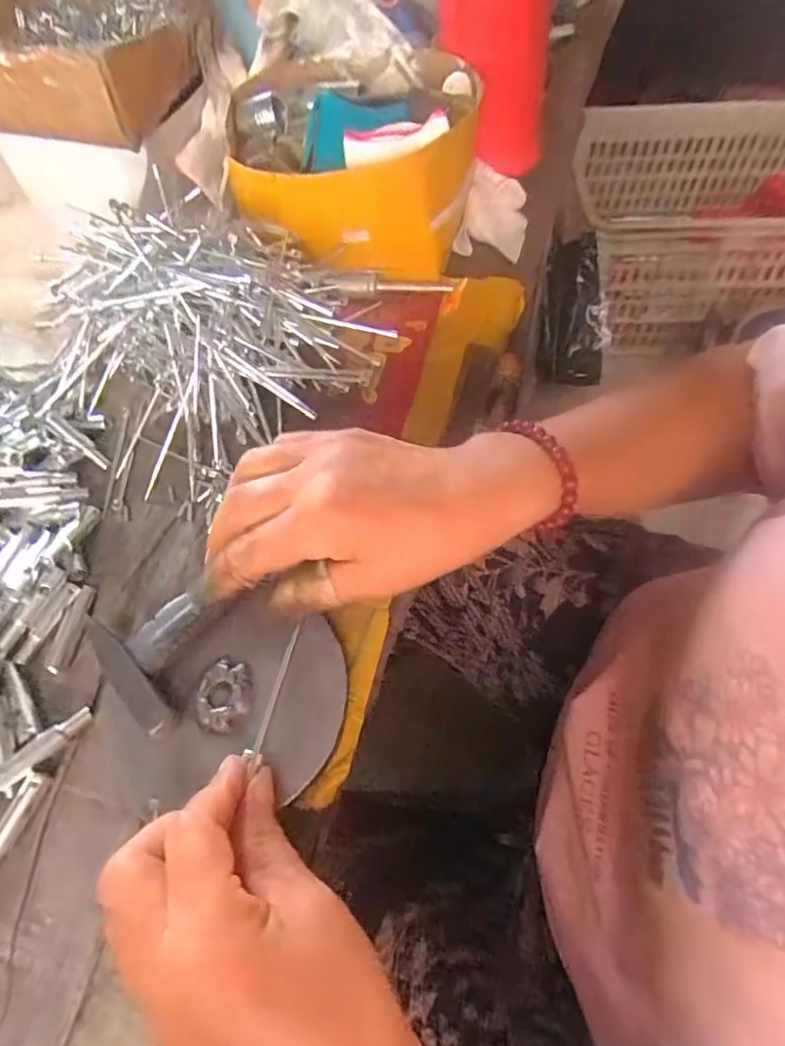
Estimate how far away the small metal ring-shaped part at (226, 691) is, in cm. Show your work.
Edge pixels: (223, 657), (222, 735)
True span ~ 4.0 cm
Apparent span = sqrt((223 - 222)**2 + (735 - 657)**2) = 78 px
Focal length ~ 580 px
Depth = focal length * true span / apparent span = 580 * 4.0 / 78 = 29.7 cm
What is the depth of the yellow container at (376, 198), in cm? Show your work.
Edge pixels: (227, 165), (472, 165)
True span ~ 18.6 cm
Apparent span = 472 - 227 = 245 px
Depth = focal length * true span / apparent span = 580 * 18.6 / 245 = 44.0 cm
